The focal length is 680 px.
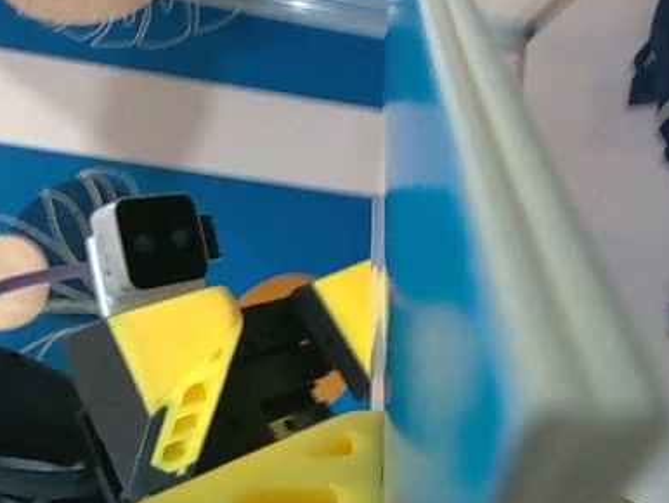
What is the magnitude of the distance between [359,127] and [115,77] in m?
0.294

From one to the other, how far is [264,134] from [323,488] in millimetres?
767

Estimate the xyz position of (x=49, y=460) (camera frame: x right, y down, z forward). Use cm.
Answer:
(-12.7, 9.3, 32.0)

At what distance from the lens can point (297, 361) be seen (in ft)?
1.056

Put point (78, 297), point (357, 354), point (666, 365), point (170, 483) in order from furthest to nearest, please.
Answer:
point (78, 297) > point (666, 365) > point (357, 354) > point (170, 483)

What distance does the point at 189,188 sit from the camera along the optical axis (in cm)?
80.3

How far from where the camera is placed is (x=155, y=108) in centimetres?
80.3

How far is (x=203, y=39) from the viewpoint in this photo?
81.4 centimetres

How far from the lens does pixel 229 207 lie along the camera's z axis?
2.651ft

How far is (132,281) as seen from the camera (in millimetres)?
297

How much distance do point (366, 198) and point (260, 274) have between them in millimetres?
156

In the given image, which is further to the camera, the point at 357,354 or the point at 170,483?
the point at 357,354

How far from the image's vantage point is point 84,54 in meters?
0.795

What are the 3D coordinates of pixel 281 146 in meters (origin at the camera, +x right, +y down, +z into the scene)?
(-0.063, -0.127, 0.819)

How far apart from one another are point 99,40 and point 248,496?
2.686 ft

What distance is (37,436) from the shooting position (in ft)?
1.049

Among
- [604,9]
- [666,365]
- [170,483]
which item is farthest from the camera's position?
[604,9]

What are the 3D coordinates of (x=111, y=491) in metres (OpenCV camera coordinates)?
(-0.077, 0.083, 0.248)

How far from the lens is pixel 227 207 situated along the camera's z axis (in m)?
0.808

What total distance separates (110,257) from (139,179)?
518 millimetres

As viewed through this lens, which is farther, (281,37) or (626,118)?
(281,37)

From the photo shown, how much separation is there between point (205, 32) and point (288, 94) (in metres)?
0.125

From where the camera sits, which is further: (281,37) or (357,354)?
(281,37)
